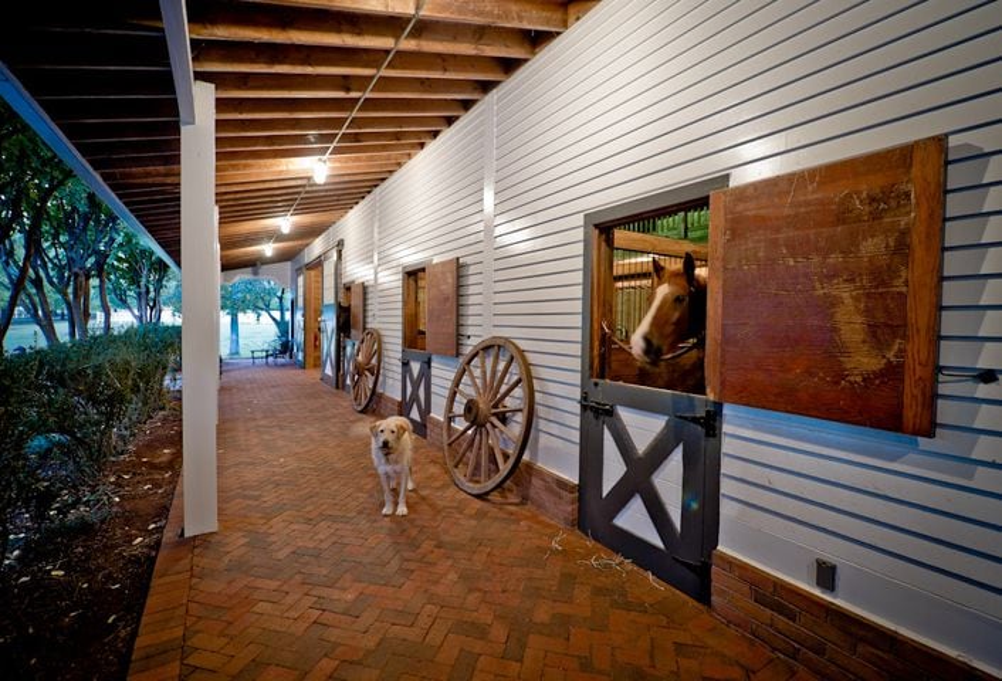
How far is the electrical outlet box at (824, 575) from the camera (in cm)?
222.3
